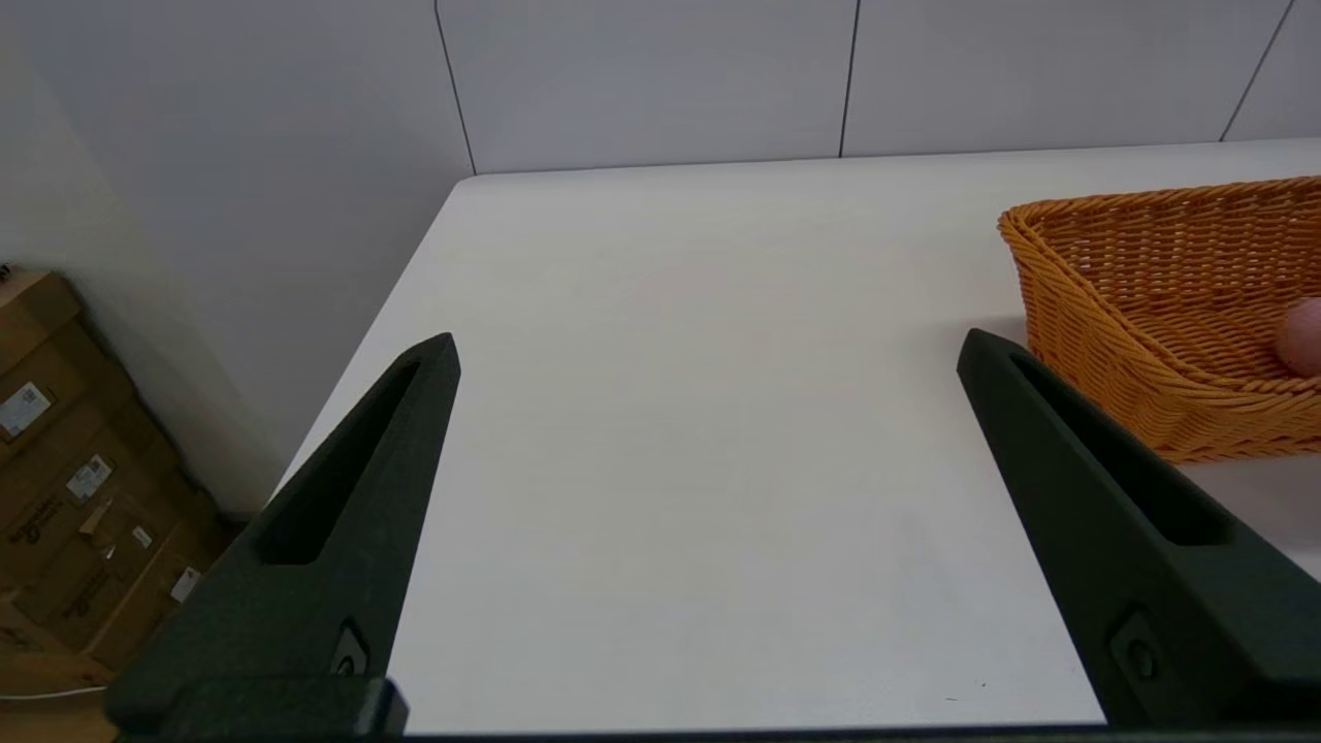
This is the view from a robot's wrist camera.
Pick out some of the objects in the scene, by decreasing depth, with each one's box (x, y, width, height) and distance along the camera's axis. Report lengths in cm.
1. brown cardboard box: [0, 403, 176, 182]; 104.0 cm
2. brown cardboard box: [0, 539, 128, 114]; 94.1 cm
3. brown cardboard box: [0, 321, 111, 144]; 88.4 cm
4. brown cardboard box: [0, 365, 133, 164]; 88.2 cm
5. brown cardboard box: [0, 271, 80, 103]; 87.1 cm
6. brown wicker basket: [999, 177, 322, 285]; 45.7 cm

